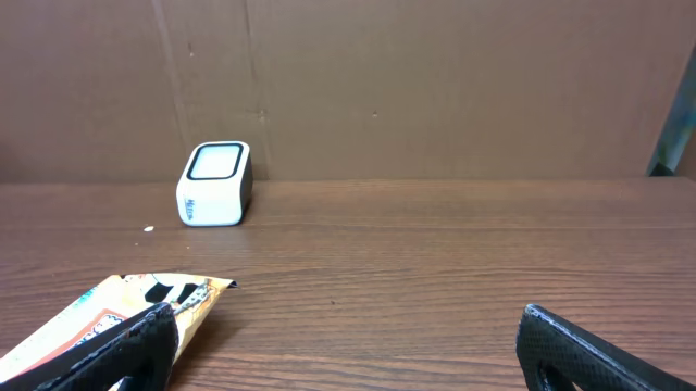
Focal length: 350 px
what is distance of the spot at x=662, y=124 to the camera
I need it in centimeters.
Approximately 58 centimeters
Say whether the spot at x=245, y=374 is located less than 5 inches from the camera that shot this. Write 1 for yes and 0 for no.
0
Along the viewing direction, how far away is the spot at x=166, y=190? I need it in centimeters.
Approximately 63 centimeters
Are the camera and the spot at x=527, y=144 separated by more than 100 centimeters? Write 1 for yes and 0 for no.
0
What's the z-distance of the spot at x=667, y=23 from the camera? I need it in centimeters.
Approximately 51 centimeters
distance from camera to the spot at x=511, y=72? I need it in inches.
Approximately 22 inches
